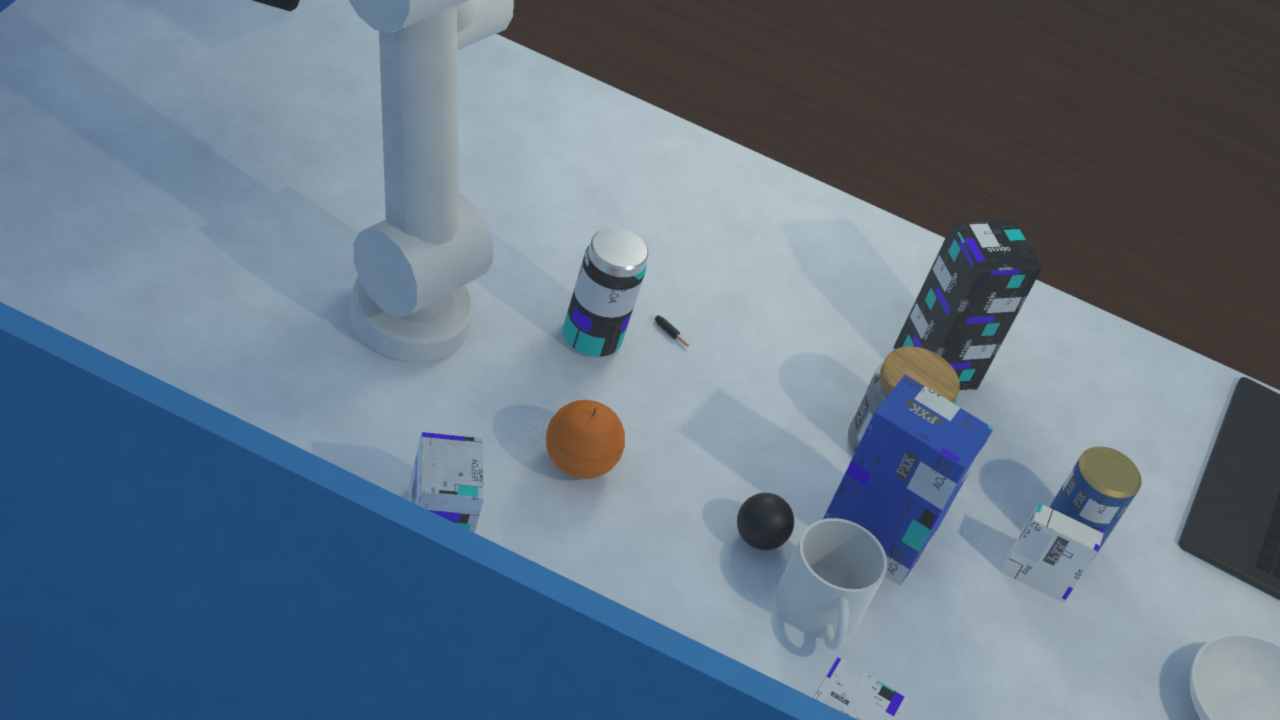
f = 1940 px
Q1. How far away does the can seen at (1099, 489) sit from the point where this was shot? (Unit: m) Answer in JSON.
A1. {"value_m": 1.9}

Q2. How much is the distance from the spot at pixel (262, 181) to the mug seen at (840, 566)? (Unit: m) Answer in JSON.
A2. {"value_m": 0.8}

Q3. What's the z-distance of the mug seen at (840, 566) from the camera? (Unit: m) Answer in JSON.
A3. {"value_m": 1.9}

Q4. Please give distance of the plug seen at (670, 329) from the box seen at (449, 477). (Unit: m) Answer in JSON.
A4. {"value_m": 0.4}

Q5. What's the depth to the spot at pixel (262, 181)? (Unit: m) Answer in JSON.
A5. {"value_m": 2.1}

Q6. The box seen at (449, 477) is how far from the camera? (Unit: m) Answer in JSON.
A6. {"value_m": 1.8}

